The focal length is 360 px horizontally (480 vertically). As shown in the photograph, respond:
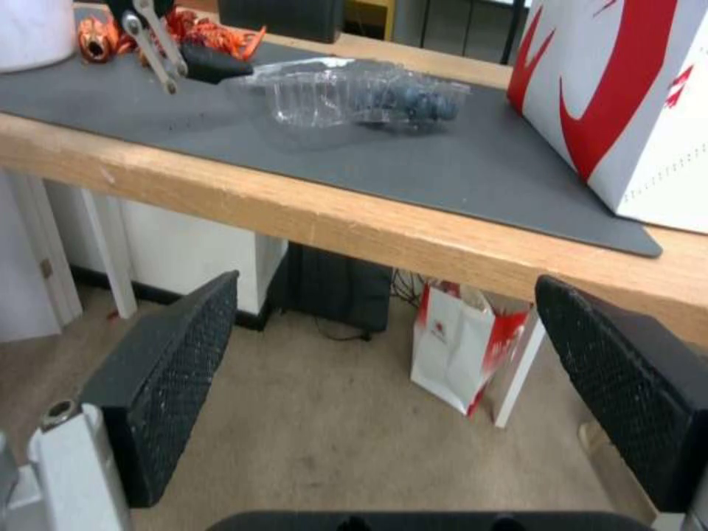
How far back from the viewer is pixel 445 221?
0.260 metres

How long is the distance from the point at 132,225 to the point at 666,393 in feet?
4.640

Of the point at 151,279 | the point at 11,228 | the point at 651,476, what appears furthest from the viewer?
the point at 151,279

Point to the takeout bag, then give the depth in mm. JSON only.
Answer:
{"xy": [619, 96], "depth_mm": 294}

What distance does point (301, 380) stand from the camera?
3.943 ft

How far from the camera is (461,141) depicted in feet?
1.235

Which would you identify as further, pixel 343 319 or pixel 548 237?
pixel 343 319

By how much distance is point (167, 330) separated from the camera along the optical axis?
0.265 feet

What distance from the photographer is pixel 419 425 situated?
1150 millimetres

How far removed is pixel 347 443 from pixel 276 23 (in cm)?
85.8

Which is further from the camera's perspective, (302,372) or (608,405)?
(302,372)

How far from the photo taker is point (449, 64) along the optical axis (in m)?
0.706

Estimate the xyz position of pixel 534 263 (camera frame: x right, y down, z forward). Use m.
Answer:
(0.119, -0.003, 0.236)

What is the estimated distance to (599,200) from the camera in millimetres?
315

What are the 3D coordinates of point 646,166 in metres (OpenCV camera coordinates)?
(0.227, -0.061, 0.275)

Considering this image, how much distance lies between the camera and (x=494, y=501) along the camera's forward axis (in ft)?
3.359

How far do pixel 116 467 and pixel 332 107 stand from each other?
1.073ft

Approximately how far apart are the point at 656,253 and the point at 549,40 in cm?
22.7
